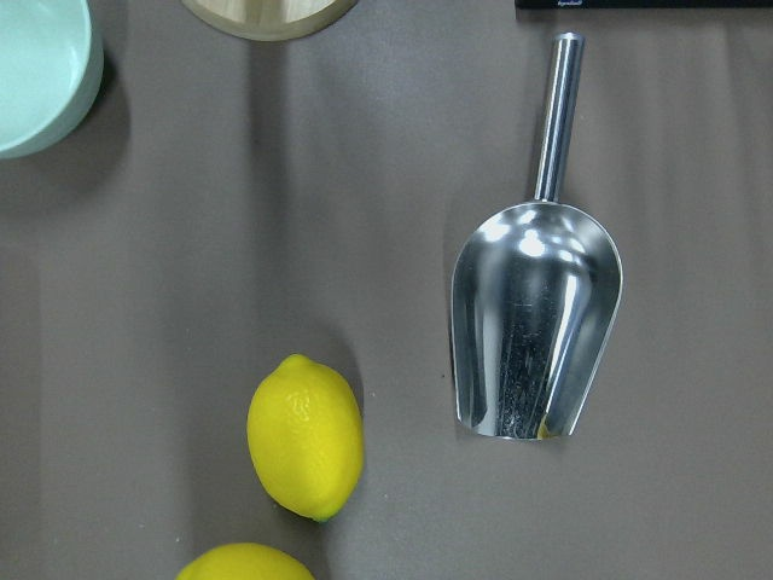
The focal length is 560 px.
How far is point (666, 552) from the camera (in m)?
0.35
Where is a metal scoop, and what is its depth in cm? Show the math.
Pixel: (538, 274)
Opposite edges: (487, 220), (620, 264)
Apparent size = √((620 − 487)² + (264 − 220)²) = 140 px
Physical size ≈ 8.0 cm
Depth = focal length × physical size / apparent size = 560 × 8.0 / 140 = 32.0 cm
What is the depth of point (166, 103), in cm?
36.3
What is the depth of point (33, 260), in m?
0.36
